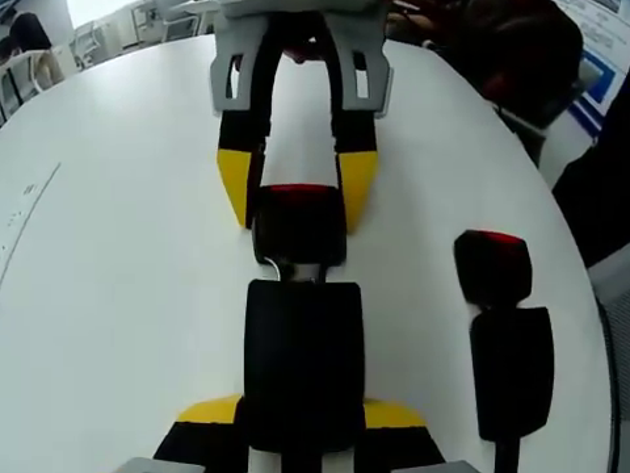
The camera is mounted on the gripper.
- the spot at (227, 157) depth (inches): 5.7
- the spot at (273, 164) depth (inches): 7.9
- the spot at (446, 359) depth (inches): 5.2
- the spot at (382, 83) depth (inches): 5.0
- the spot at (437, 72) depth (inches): 15.3
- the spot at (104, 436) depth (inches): 3.4
